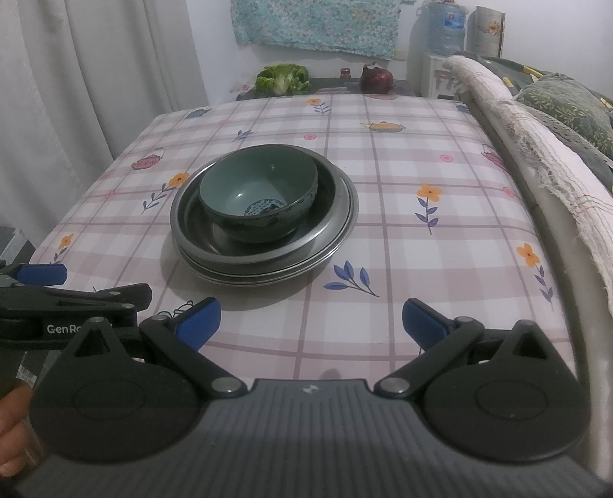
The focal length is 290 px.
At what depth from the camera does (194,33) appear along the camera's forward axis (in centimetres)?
135.4

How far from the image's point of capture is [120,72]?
1.148 m

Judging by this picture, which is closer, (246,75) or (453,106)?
(453,106)

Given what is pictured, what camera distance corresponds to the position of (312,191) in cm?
24.5

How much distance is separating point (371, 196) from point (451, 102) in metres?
0.438

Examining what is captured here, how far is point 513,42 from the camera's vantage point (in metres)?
1.293

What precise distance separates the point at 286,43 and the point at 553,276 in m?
2.186

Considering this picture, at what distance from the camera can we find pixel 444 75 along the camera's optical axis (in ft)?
5.150

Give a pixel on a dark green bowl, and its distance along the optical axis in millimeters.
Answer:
(260,199), 316 millimeters

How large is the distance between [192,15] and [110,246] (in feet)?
5.662

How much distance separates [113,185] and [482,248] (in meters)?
0.581

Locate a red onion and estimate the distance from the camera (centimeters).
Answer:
[377, 79], 67.0 centimeters

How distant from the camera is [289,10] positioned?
1601 millimetres

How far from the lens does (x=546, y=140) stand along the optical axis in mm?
327

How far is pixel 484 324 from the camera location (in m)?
0.208

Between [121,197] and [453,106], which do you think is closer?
[121,197]

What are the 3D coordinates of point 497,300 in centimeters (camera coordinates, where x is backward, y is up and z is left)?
(-22.1, -6.1, -17.5)

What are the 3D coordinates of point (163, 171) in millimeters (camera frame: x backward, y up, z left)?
(-439, 109, 251)

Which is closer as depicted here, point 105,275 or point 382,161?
point 105,275
